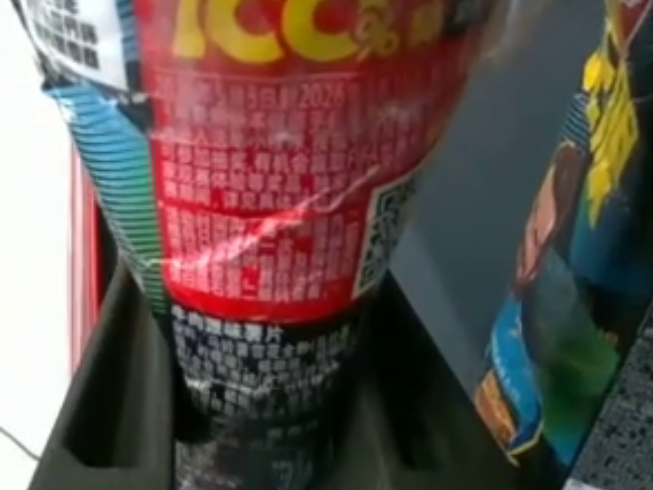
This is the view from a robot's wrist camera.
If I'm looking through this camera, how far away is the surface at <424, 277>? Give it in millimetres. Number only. 296
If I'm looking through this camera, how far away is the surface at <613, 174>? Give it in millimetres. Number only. 136
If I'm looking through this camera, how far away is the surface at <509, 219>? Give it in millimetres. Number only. 316
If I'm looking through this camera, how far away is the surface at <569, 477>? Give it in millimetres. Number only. 179
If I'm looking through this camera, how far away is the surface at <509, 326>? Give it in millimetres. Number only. 189
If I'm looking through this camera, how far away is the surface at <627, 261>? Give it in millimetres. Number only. 133
